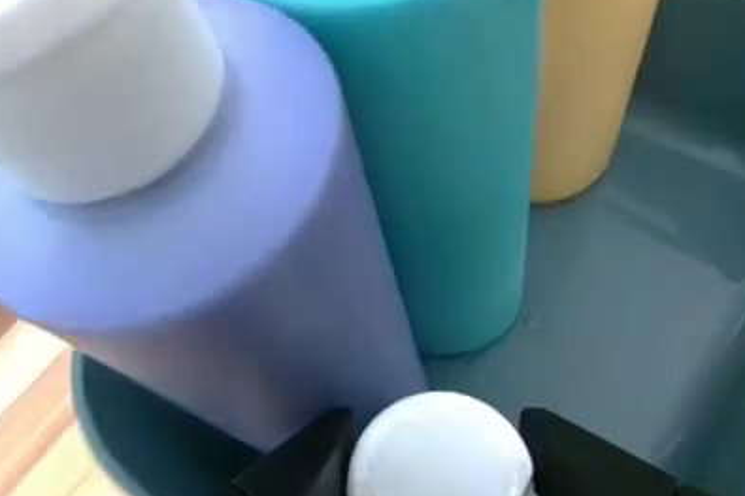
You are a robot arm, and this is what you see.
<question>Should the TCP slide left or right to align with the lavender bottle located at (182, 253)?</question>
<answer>left</answer>
